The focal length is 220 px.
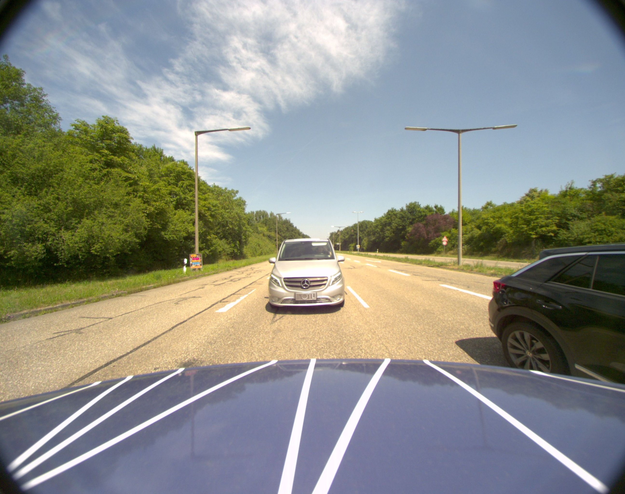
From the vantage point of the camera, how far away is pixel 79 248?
924 cm

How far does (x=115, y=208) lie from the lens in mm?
11809

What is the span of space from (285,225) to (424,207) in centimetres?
4568

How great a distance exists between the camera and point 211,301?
7.14 metres

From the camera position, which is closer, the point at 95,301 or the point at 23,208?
the point at 95,301

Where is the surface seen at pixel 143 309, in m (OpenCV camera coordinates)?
(-4.92, 1.74, 6.35)

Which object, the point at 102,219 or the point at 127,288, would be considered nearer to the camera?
the point at 127,288

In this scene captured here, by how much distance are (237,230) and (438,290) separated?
27894mm

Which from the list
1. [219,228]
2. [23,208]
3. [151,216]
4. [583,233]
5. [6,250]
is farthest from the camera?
[219,228]

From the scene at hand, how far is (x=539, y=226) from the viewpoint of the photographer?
2389cm

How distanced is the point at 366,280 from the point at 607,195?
27.6 metres

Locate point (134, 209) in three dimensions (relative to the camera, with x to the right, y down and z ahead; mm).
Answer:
(-9356, -2118, 11486)

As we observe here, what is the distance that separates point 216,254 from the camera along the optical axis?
25.7m

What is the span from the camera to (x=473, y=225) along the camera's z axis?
119 feet

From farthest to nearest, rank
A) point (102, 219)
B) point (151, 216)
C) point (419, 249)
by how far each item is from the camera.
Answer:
point (419, 249), point (151, 216), point (102, 219)

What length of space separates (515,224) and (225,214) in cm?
3528

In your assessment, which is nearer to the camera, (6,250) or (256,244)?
(6,250)

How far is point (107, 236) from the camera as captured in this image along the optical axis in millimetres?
9301

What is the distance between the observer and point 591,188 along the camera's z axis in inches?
911

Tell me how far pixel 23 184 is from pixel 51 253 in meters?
2.91

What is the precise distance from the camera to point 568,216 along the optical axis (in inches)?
889

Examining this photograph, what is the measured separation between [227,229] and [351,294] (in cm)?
2589

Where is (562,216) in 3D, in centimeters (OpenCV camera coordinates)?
(2604, -341, 2299)
